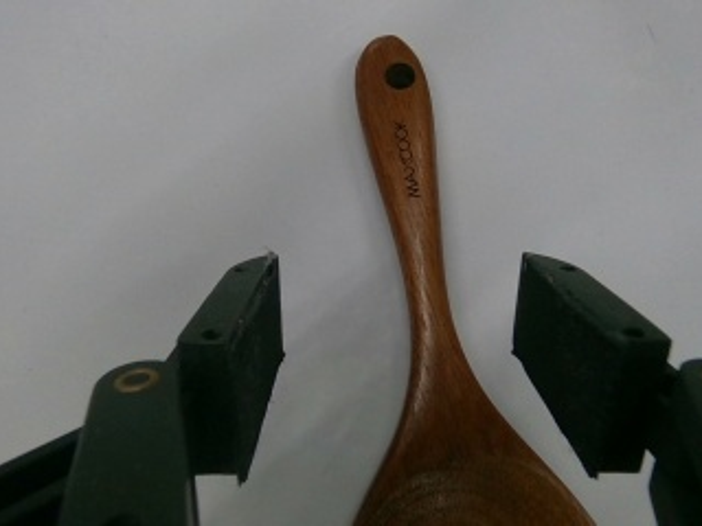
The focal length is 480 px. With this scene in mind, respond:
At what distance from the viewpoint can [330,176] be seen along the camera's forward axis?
0.514 ft

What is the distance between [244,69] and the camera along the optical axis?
0.168m

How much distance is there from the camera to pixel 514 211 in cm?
15.1

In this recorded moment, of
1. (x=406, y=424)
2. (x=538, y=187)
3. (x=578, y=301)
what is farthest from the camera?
(x=538, y=187)

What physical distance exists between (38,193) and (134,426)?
0.451 ft

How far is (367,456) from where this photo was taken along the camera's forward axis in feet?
0.444

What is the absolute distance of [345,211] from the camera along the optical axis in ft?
0.504

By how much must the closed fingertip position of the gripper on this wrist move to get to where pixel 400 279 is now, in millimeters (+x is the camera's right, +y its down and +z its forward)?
(6, -2, 34)

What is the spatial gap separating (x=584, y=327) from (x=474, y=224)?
2.99 inches

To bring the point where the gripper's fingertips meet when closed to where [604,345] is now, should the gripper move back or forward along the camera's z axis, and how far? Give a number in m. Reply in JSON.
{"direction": "back", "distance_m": 0.040}

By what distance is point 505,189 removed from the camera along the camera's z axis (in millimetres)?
153

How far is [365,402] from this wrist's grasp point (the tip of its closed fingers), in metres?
0.042

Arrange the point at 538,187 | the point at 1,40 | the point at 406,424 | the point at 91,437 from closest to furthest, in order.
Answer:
the point at 91,437, the point at 406,424, the point at 538,187, the point at 1,40

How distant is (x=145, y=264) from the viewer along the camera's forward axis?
15.2cm

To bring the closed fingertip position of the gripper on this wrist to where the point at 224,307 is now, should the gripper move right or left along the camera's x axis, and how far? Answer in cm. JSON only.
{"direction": "left", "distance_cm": 3.1}

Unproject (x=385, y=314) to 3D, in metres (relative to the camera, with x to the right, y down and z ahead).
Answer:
(0.010, 0.016, 0.145)

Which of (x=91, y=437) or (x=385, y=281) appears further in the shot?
(x=385, y=281)

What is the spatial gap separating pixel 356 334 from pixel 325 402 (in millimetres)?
22

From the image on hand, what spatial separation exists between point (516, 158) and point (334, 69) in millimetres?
70

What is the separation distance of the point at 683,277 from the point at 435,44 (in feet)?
0.362

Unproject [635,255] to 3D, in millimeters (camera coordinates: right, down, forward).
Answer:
(87, -2, 145)

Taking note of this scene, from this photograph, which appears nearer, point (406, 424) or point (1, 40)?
point (406, 424)

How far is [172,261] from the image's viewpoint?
0.499 ft

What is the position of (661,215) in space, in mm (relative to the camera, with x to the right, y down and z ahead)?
(97, -15, 148)

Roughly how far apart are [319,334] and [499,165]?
0.079 meters

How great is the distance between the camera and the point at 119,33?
174 mm
